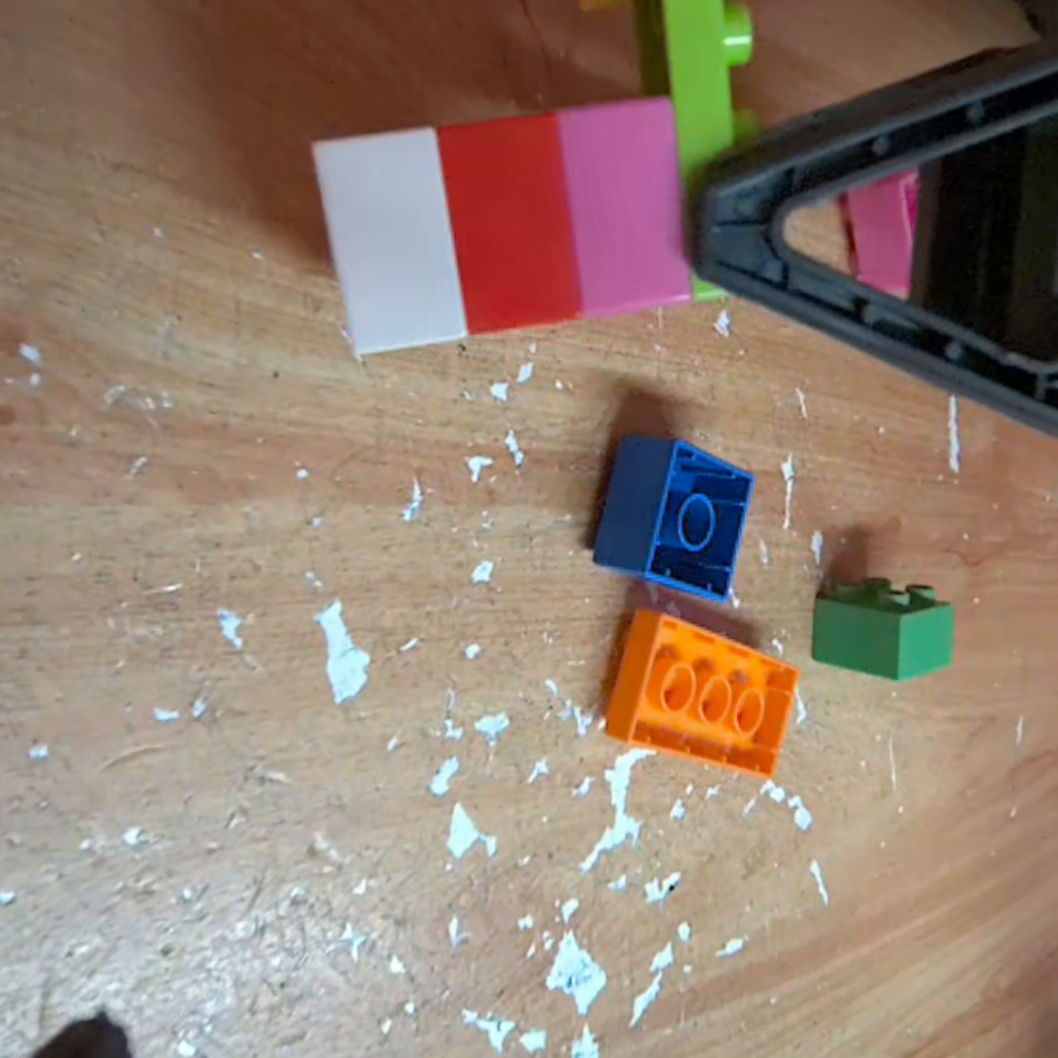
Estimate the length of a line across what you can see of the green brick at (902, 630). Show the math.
Actual size ≈ 4.4 cm
Edge pixels: (812, 618), (952, 638)
Size in the image = √((952 - 812)² + (638 - 618)²) = 141 px
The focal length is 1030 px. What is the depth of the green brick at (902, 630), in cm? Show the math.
Depth = focal length · actual size / size in the image = 1030 · 4.4 / 141 = 32.1 cm
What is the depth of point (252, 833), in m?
0.202
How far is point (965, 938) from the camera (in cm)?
42.3
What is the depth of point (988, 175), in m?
0.191
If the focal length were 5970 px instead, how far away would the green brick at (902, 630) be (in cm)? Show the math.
Depth = focal length · actual size / size in the image = 5970 · 4.4 / 141 = 186.3 cm
